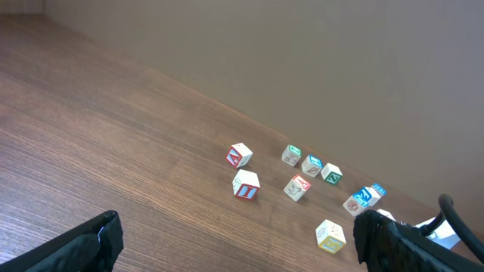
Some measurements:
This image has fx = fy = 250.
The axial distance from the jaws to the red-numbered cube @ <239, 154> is 29 centimetres.
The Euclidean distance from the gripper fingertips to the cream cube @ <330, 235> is 30 centimetres.
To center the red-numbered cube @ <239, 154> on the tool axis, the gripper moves 1 centimetre to the left and 14 centimetres down.
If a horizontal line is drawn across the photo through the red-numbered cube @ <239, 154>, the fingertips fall below it.
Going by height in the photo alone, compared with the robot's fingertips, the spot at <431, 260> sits lower.
